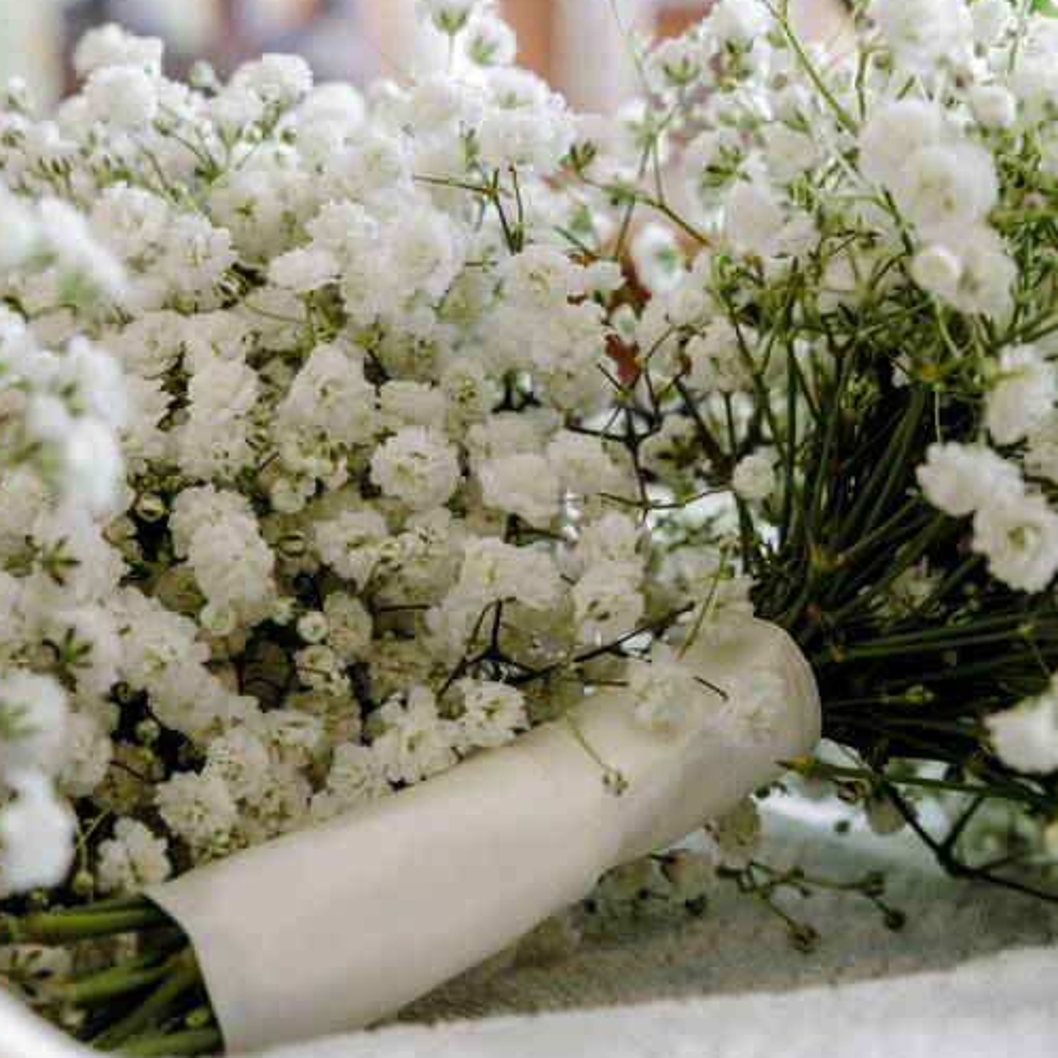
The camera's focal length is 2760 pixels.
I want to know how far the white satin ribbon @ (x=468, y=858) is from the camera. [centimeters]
45.7 centimeters

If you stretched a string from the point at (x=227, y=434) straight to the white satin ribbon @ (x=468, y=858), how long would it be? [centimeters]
8.7 centimeters

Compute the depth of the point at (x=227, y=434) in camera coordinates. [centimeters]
48.8 centimeters

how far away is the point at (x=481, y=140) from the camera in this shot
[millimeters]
506 millimeters

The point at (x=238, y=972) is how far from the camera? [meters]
0.437 meters

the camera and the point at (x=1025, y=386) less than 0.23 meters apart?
No

